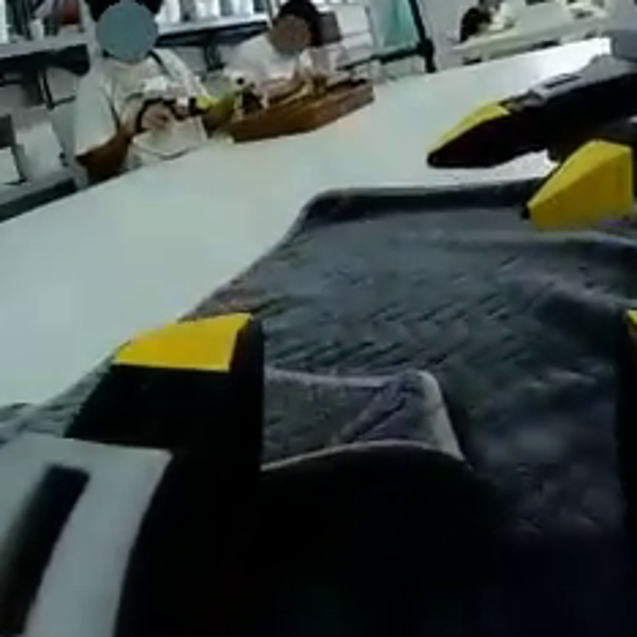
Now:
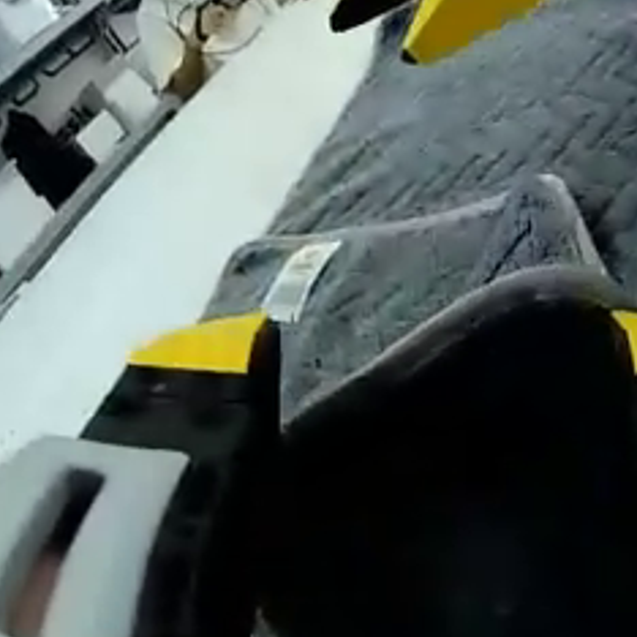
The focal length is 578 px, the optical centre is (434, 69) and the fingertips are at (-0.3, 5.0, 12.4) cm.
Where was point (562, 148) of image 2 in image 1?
[442, 357]
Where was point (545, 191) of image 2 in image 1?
[422, 384]
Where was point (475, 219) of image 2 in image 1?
[357, 388]
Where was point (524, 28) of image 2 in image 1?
[430, 255]
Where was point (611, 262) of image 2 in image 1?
[464, 447]
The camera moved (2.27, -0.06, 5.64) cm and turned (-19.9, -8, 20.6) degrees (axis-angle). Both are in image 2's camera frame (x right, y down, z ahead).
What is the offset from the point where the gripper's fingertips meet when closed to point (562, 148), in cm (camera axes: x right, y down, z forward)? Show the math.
Same point in image 1: (442, 357)
Lens distortion: too large to triangulate
Estimated depth: about 23.2 cm
Right of the camera: about 5.3 cm
Down from the camera: about 3.2 cm
Offset = (right, down, depth) - fingertips = (5.3, 3.2, 23.2) - (-0.3, 5.0, 12.4) = (5.6, -1.8, 10.8) cm
If I closed now, would that point be between the fingertips? no
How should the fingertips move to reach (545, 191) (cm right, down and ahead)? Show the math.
Same point in image 1: (422, 384)
Lens distortion: too large to triangulate
Estimated depth: about 20.1 cm
Right of the camera: about 4.0 cm
Down from the camera: about 4.4 cm
Offset = (right, down, depth) - fingertips = (4.0, 4.4, 20.1) - (-0.3, 5.0, 12.4) = (4.3, -0.6, 7.7) cm
If I closed now, would that point be between the fingertips? no
